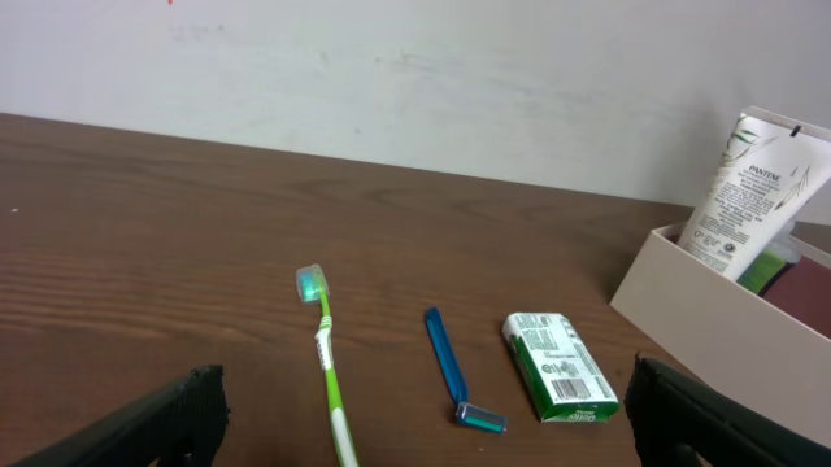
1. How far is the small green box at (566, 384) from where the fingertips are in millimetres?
233 mm
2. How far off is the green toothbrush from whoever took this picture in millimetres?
343 mm
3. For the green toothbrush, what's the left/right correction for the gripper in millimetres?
Left 85 mm
